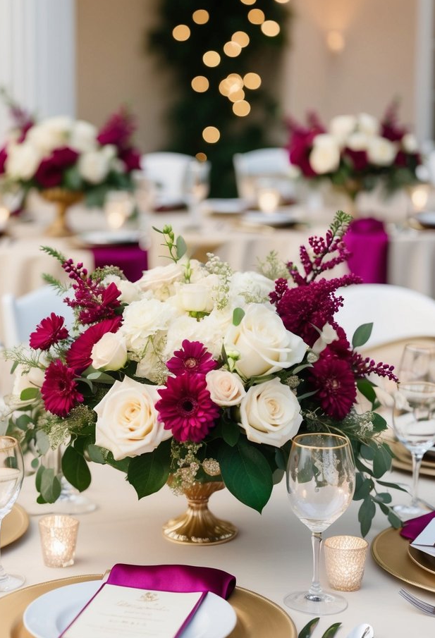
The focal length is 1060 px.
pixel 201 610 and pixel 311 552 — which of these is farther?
pixel 311 552

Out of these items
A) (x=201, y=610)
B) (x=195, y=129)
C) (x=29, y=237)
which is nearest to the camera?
(x=201, y=610)

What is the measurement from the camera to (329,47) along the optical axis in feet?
25.1

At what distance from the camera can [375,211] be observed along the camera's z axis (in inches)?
186

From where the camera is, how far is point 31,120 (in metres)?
4.01

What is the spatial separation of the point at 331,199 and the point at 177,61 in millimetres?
2484

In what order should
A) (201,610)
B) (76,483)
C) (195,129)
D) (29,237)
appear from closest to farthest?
(201,610) < (76,483) < (29,237) < (195,129)

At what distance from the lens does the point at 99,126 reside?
7148 millimetres

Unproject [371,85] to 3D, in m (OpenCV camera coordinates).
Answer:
(1.14, -1.72, 7.86)

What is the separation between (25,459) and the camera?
1.87 metres

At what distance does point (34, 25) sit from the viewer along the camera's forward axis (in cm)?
531

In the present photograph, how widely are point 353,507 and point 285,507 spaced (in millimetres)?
108

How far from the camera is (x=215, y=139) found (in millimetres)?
7387

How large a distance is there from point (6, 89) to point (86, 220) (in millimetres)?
1215

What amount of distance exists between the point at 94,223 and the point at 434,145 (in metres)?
4.68

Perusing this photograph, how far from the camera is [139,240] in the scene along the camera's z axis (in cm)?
375

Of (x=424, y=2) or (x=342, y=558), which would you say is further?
(x=424, y=2)

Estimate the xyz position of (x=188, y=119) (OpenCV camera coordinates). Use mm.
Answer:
(-200, -1381, 7340)

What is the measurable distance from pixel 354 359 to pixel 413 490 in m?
0.33

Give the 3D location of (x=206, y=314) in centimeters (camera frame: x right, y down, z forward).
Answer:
(-2, -1, 145)

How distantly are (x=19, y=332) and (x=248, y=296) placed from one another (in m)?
1.23

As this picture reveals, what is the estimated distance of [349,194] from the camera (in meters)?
4.20

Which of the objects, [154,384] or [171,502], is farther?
[171,502]
